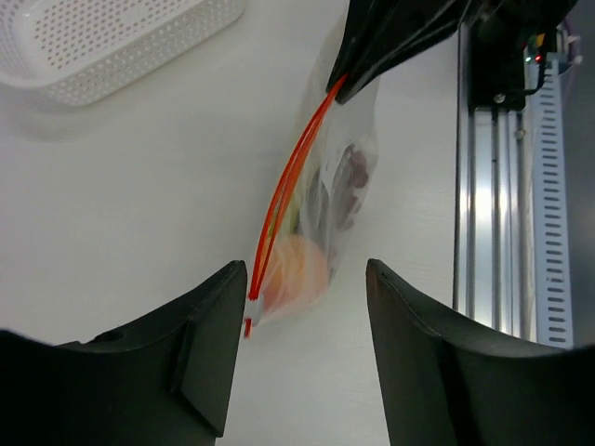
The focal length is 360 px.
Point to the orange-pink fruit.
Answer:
[296,271]

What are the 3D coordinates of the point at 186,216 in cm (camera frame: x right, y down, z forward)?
(-14.2, -0.8, 44.5)

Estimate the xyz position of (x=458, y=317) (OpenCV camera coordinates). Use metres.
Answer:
(0.039, 0.023, 0.089)

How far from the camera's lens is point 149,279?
1.408 feet

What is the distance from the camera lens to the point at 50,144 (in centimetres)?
47.1

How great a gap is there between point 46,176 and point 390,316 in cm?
50.9

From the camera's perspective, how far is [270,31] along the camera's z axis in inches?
19.75

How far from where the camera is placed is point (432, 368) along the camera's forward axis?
0.232 feet

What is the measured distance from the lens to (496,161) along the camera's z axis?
1.491ft

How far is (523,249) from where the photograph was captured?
16.77 inches

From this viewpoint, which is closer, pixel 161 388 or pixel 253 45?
pixel 161 388

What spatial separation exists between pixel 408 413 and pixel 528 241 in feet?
1.364

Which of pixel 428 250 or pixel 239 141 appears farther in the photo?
pixel 239 141

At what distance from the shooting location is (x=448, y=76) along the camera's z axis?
48.0 cm

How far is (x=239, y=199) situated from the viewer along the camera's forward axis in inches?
17.66

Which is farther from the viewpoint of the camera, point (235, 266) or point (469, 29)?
point (469, 29)

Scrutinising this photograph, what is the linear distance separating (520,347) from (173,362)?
66 mm

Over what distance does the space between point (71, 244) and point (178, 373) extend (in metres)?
0.448
